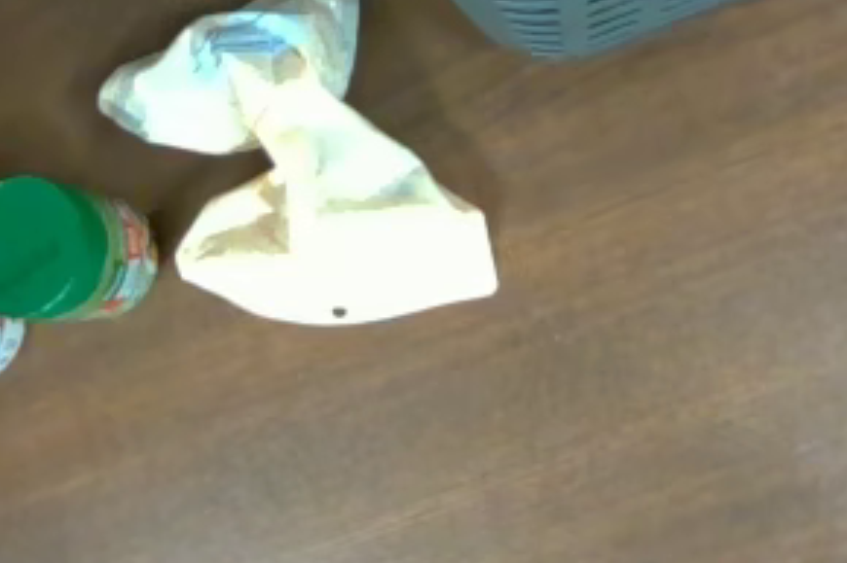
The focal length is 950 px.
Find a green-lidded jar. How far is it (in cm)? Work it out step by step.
Location: (56, 255)
Opposite edges: (42, 318), (71, 187)
Apparent size = √((71 − 42)² + (318 − 187)²) = 134 px
True size ≈ 6.1 cm
Depth = focal length × true size / apparent size = 950 × 6.1 / 134 = 43.2 cm
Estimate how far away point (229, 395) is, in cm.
49.2
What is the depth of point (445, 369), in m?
0.471
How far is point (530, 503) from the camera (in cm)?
45.4
